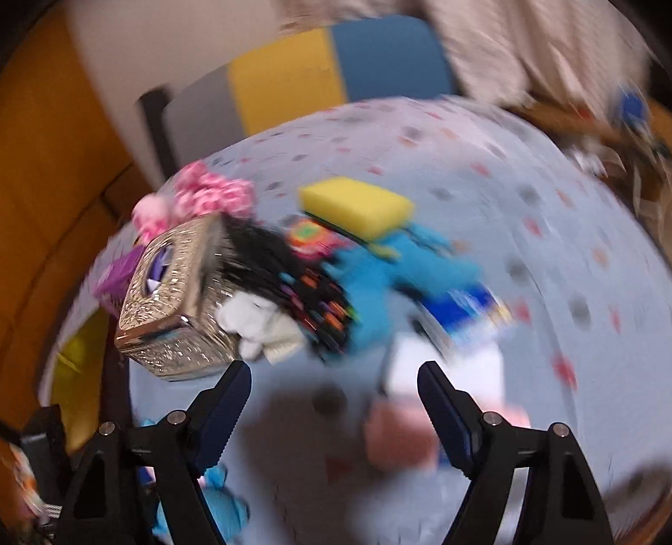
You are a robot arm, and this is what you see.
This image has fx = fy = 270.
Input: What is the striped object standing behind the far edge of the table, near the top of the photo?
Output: A chair's backrest
Input: Depth check: is the spot at pixel [276, 480] in front of the spot at pixel [266, 422] from the camera's point of view? Answer yes or no.
Output: yes
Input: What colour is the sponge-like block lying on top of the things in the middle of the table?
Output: Yellow
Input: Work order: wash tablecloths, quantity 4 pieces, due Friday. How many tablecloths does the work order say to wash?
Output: The work order says to wash 4 pieces.
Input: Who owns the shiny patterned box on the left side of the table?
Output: The photo doesn't show who owns the box, so I can't tell.
